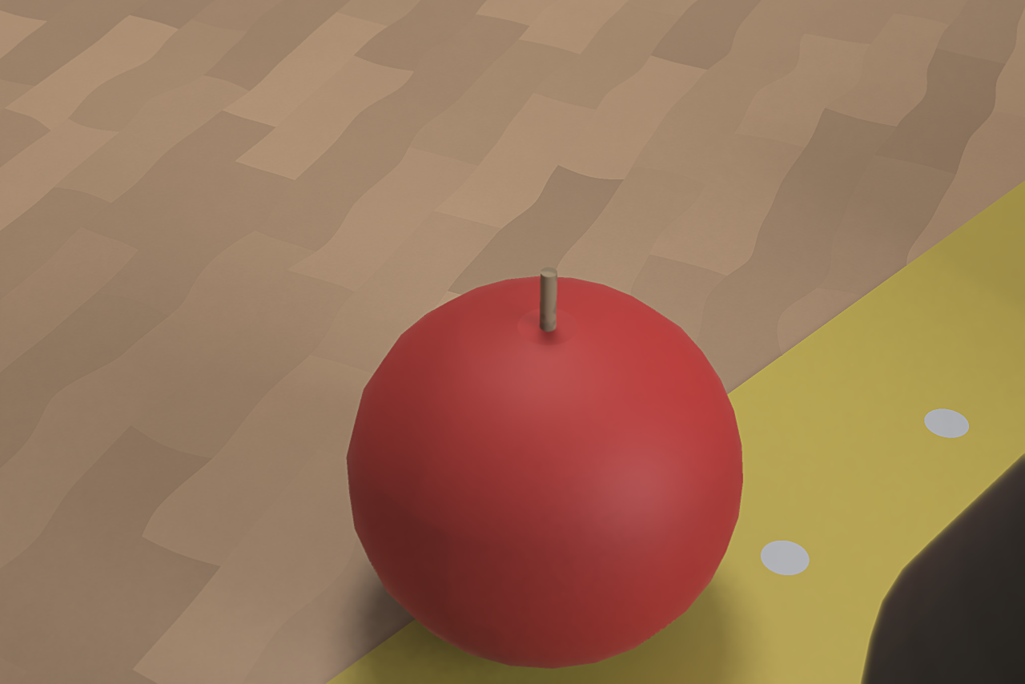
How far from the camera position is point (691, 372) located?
25.4 centimetres

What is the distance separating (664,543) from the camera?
244 millimetres

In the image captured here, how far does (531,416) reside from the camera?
24.1cm

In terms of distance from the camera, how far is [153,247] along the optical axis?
14.55 inches

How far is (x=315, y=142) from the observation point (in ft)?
1.327

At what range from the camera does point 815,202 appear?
385mm

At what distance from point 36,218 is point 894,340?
0.193 meters

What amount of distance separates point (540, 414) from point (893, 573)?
87 millimetres

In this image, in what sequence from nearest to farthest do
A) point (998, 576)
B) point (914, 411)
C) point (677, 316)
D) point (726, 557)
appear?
point (998, 576)
point (726, 557)
point (914, 411)
point (677, 316)

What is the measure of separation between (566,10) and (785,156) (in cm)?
9.1

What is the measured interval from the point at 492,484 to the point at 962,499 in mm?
110

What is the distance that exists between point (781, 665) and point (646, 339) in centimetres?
6.3

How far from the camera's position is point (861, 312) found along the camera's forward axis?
1.152ft

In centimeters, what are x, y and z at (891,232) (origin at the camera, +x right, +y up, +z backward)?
(8.6, 2.5, -37.5)

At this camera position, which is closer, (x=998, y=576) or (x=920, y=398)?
(x=998, y=576)

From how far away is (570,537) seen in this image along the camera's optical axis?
9.40 inches

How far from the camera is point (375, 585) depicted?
290 mm

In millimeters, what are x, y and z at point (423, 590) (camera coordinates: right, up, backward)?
(-13, -38, -250)

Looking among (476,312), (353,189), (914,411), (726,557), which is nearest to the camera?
(476,312)

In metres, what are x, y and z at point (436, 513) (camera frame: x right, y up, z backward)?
(-0.011, -0.025, -0.243)

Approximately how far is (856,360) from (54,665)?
0.549 feet

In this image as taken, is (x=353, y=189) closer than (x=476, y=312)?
No
